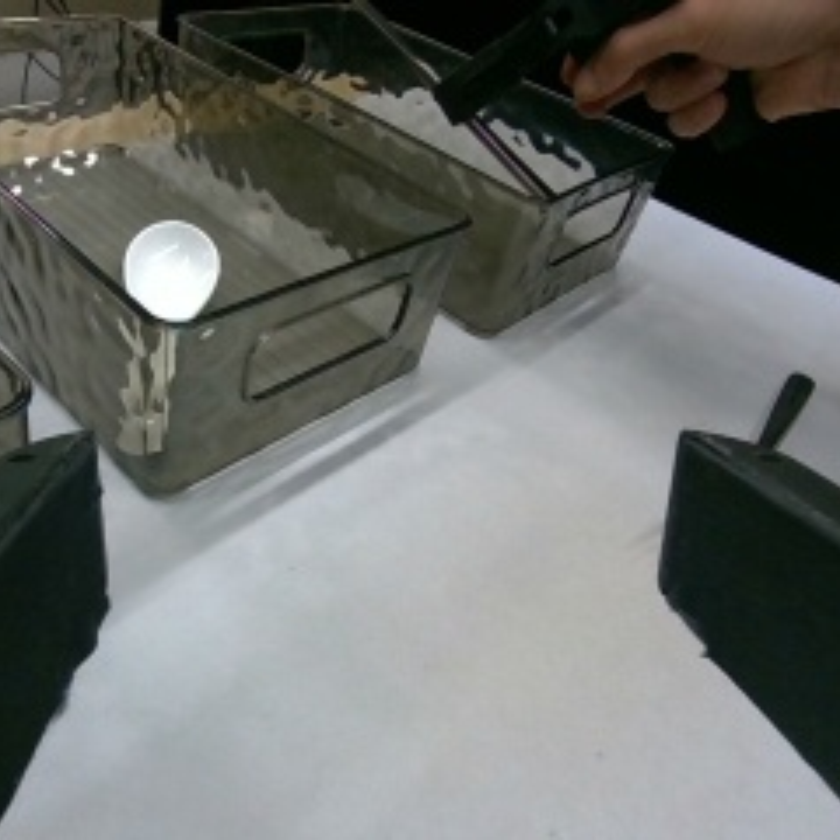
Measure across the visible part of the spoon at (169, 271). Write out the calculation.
Physical span ≈ 4.2 cm
Edge pixels: (124, 271), (218, 271)
Span in the image = 218 - 124 = 94 px
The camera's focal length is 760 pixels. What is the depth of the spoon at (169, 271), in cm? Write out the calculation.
Distance = focal length × physical span / span in the image = 760 × 4.2 / 94 = 34.0 cm
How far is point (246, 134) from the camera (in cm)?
38.2
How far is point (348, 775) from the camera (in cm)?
20.7
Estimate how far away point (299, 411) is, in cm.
29.6
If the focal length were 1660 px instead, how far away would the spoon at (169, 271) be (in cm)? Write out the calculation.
Distance = focal length × physical span / span in the image = 1660 × 4.2 / 94 = 74.2 cm
